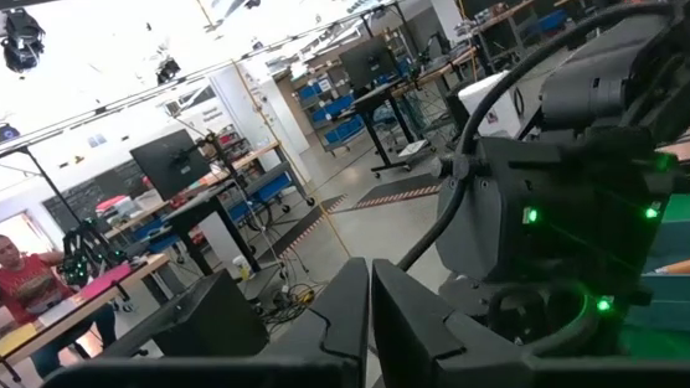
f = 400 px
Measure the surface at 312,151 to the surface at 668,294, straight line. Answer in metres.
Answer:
Approximately 5.562 m.
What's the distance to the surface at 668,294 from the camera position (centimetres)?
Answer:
The surface at 668,294 sits about 36.9 cm away.
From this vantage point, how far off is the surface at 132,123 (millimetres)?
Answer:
Estimated at 5013 mm.
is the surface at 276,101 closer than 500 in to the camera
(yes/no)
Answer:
yes
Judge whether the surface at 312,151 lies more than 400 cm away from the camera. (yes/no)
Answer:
yes
